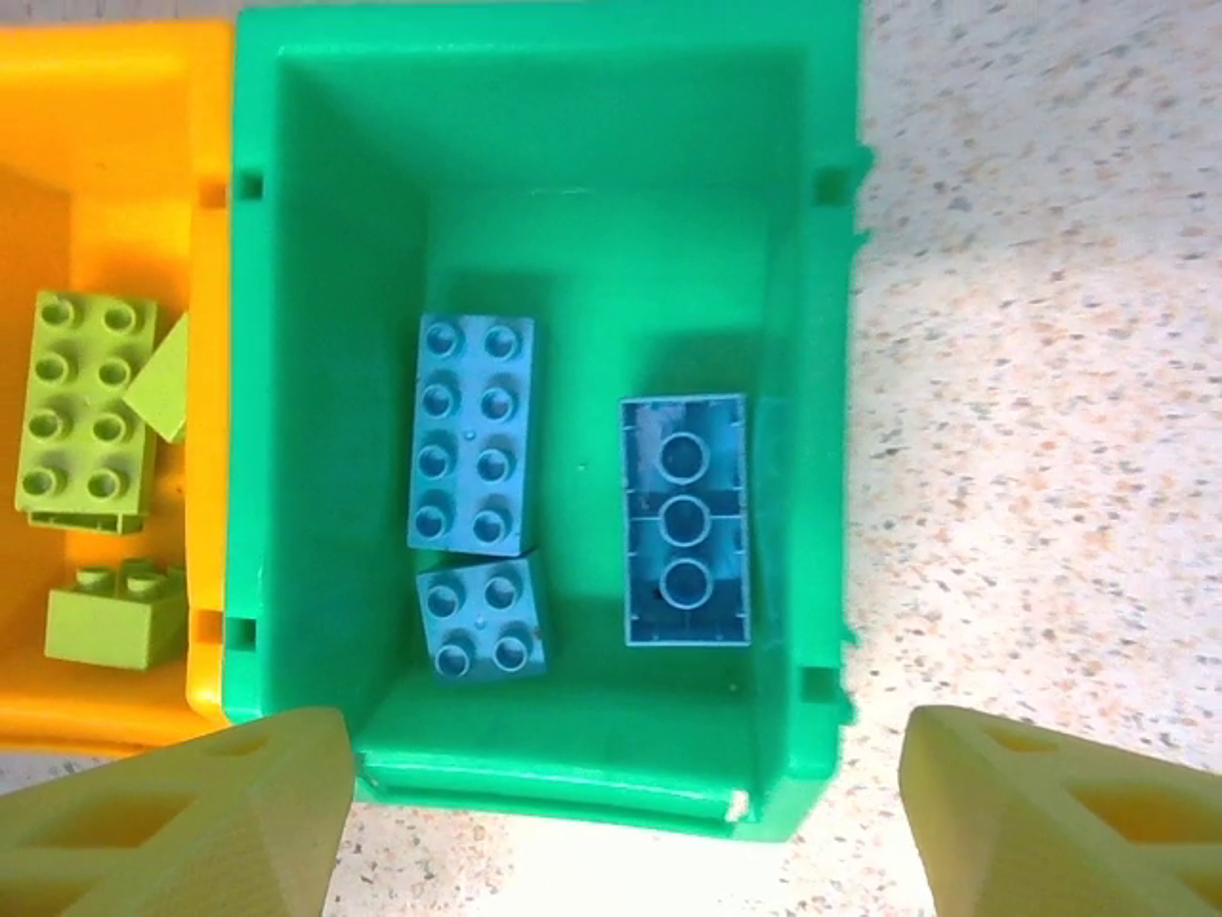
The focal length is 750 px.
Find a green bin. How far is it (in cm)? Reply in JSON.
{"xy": [590, 230], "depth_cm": 21.3}
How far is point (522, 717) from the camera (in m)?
0.20
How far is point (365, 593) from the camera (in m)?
0.18
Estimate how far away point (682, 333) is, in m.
0.21
